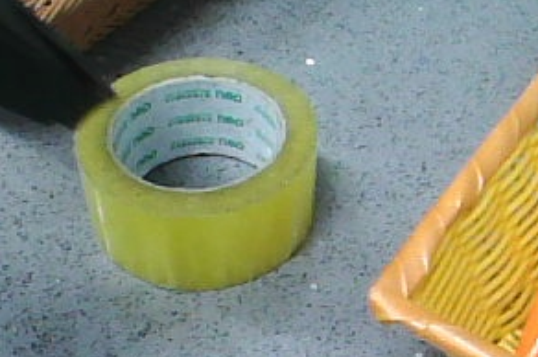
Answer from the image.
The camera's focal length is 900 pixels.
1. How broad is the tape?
It measures about 10.2 cm.
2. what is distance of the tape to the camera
Its depth is about 38.8 cm.
